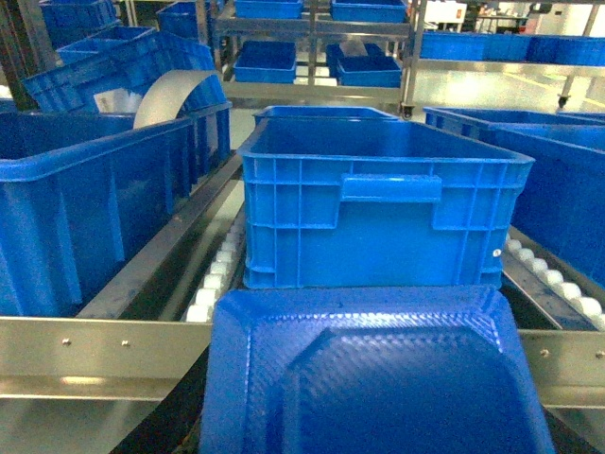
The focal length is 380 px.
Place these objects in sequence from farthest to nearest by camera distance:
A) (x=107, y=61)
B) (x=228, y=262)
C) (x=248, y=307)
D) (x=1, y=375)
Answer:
(x=107, y=61), (x=228, y=262), (x=1, y=375), (x=248, y=307)

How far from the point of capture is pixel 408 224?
0.418 metres

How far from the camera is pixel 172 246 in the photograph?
0.518 metres

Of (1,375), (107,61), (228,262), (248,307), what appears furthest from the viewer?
(107,61)

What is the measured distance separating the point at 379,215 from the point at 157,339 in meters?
0.257

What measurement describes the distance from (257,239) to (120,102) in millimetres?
564

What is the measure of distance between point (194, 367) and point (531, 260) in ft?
1.982

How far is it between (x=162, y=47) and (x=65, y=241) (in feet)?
1.826

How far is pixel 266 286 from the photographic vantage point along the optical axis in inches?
17.29

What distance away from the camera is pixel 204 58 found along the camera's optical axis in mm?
1029

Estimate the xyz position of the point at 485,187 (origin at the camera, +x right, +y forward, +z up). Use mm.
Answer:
(185, 402, 51)

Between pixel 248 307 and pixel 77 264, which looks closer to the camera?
pixel 248 307

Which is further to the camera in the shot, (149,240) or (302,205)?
(149,240)

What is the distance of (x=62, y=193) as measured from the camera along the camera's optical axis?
0.350 m

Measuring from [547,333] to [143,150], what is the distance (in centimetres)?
54.0

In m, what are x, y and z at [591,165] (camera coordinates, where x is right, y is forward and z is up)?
(0.368, 0.496, 0.092)

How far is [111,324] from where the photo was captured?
0.356 metres

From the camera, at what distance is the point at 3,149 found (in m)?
0.681

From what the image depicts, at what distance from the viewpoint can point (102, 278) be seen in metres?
0.449

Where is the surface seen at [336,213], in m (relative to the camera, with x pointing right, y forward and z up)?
(0.026, 0.405, 0.024)

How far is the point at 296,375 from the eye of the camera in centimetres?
7.0

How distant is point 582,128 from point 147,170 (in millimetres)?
824

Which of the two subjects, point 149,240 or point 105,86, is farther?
point 105,86
